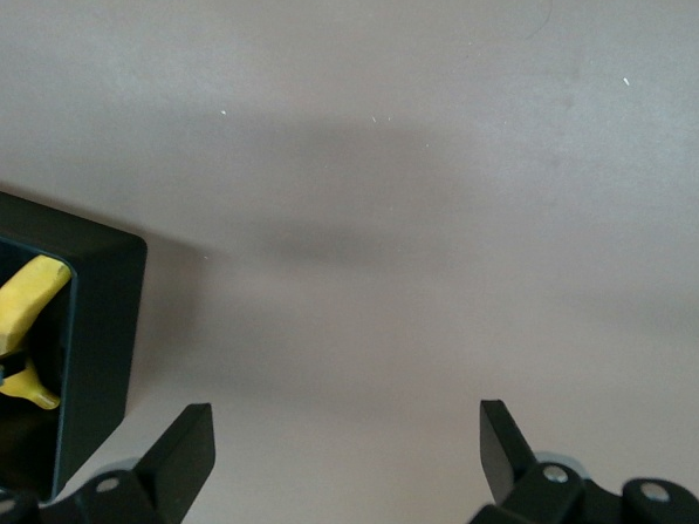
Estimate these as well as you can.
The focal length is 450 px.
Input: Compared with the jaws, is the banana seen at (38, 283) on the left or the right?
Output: Left
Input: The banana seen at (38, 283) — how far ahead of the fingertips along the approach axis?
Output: ~26.6 centimeters
